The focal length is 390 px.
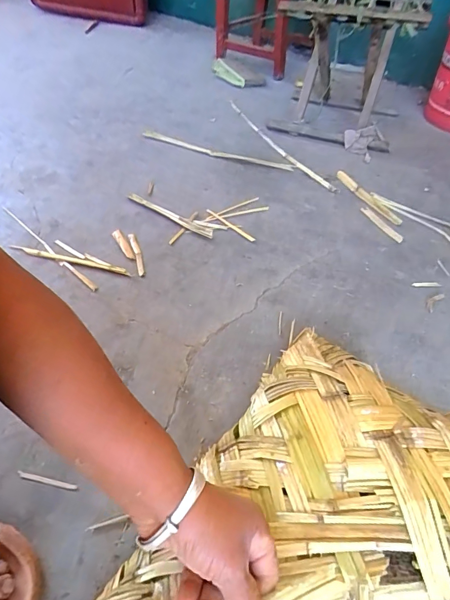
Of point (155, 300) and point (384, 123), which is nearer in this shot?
point (155, 300)

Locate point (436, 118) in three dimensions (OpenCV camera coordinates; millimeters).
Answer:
(624, -535, 1148)

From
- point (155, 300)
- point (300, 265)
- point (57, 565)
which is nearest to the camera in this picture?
point (57, 565)

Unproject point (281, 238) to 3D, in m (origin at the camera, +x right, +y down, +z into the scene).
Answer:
(0.105, -0.114, 0.726)

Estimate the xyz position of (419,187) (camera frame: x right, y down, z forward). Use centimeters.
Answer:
(43.2, -24.9, 86.3)

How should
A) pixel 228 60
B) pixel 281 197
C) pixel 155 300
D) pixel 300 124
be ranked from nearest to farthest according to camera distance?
1. pixel 155 300
2. pixel 281 197
3. pixel 300 124
4. pixel 228 60

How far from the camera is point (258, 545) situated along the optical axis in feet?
0.954

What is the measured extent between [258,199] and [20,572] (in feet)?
2.294

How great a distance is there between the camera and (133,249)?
68.4cm

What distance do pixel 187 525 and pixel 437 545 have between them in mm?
241

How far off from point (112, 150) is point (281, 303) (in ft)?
2.075

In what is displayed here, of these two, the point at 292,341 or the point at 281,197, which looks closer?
the point at 292,341

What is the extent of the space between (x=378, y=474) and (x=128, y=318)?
374mm

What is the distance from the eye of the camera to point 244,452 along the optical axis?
39.2 cm

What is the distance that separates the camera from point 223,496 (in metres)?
0.293

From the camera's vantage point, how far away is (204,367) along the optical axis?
503 mm

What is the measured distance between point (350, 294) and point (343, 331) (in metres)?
0.091

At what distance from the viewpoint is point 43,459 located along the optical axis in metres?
0.419

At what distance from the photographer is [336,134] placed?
1009mm

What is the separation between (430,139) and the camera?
1072 millimetres

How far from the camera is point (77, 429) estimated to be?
269 mm

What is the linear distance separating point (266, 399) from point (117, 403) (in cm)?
20.4

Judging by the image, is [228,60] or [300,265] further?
[228,60]
